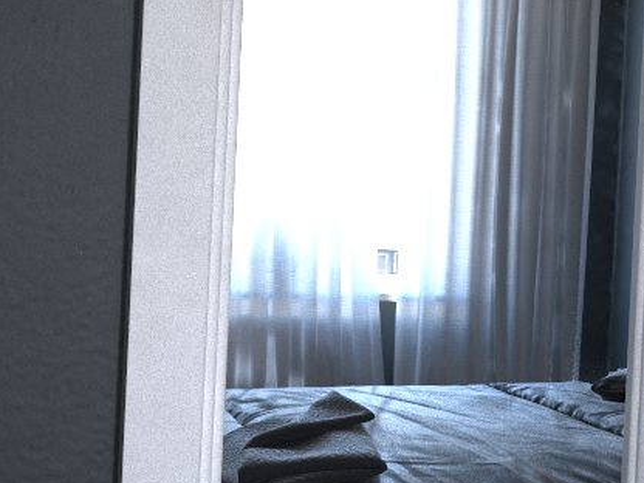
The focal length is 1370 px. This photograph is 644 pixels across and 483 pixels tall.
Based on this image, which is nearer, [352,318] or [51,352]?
[51,352]

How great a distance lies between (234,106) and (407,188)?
486cm

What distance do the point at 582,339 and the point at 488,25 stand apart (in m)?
1.65

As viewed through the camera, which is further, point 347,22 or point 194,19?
point 347,22

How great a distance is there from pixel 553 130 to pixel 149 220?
5.18 meters

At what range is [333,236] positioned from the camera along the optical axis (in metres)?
6.10

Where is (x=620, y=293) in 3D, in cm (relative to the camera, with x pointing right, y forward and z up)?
(147, 670, -26)

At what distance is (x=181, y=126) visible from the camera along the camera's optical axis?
138 cm

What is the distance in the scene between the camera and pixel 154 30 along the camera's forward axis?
4.47 feet

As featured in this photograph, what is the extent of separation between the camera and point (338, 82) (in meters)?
6.08

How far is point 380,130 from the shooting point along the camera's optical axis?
21.8 feet

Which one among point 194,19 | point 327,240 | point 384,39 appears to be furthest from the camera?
point 384,39

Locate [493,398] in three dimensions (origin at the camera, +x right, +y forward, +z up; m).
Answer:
(0.60, 4.82, -0.55)

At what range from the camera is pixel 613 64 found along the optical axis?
6707mm

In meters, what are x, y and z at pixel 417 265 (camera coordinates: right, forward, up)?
(0.44, 6.28, -0.11)

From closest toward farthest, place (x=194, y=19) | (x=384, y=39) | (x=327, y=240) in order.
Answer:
(x=194, y=19), (x=327, y=240), (x=384, y=39)

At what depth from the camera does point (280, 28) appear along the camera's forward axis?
6.06 m

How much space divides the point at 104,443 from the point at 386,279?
5.28 m

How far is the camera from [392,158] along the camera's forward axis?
6.67 metres

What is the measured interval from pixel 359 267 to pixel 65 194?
15.7 ft

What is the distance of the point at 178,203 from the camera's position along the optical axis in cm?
138

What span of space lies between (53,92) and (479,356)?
5.11 metres

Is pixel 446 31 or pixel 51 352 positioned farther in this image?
pixel 446 31
